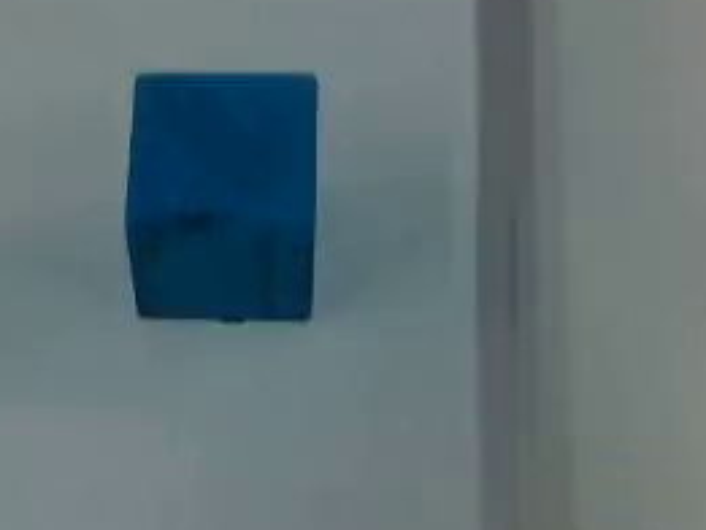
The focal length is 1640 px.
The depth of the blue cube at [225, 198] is 42.0 cm.
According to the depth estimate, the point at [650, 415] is 44.7 cm from the camera.
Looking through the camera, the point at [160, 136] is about 43.1 cm away.
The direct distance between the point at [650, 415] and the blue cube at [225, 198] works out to 12.9 cm.
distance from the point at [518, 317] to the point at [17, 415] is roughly 14.1 cm
